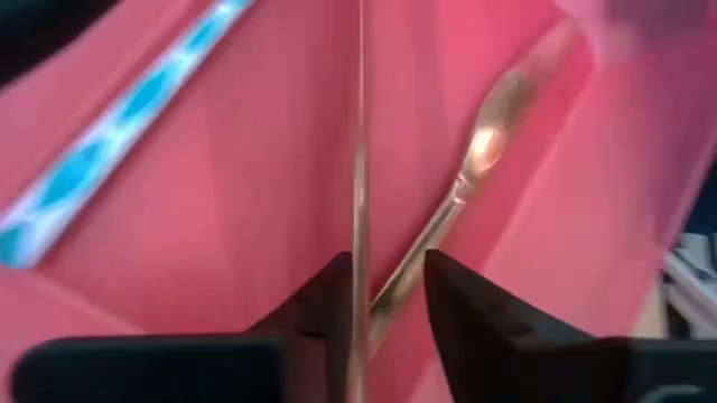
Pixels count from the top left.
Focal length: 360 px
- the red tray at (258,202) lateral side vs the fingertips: left
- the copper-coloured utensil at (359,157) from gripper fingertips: 6.2 cm
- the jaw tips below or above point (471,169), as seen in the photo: below
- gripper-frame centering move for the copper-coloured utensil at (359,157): 1.1 cm left, 2.1 cm up
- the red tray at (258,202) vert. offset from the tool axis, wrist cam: 0.7 cm up
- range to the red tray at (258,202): 14.5 cm
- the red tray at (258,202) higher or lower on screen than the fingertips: higher
